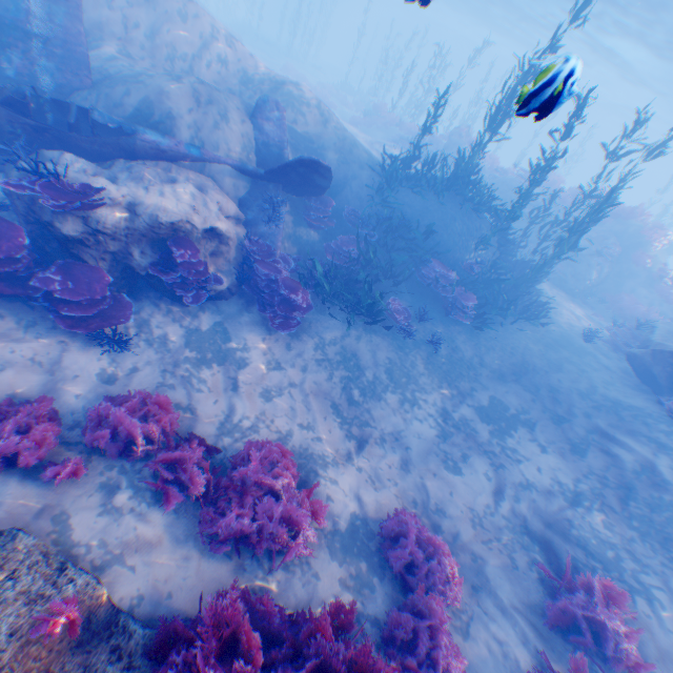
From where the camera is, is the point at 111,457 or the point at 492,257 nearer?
the point at 111,457

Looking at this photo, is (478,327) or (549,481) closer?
(549,481)

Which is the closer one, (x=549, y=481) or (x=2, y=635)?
(x=2, y=635)

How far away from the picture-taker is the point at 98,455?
17.0ft

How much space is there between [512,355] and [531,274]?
3.57 m

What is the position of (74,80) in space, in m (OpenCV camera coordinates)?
(-6.90, -6.73, 8.84)

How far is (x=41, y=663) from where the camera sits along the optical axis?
309 cm

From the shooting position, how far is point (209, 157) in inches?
348

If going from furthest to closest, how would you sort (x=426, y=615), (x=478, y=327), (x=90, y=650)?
(x=478, y=327)
(x=426, y=615)
(x=90, y=650)

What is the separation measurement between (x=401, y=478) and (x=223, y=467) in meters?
3.76

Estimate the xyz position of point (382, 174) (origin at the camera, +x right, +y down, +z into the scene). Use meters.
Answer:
(1.73, -6.13, 12.70)

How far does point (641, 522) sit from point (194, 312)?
10.9 meters

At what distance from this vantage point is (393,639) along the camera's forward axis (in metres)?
4.57

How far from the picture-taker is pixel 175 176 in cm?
840

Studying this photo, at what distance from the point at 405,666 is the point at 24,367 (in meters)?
7.47

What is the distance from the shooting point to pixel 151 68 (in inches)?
427

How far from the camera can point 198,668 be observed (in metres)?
3.16

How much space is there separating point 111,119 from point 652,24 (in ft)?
105

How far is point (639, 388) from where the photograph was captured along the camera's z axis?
10.6 meters

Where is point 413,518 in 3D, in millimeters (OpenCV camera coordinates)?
(1365, 3221, 5941)

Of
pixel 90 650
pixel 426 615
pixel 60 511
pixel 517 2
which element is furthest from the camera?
pixel 517 2

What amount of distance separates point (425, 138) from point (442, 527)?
21948 mm

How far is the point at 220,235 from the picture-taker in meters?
8.12
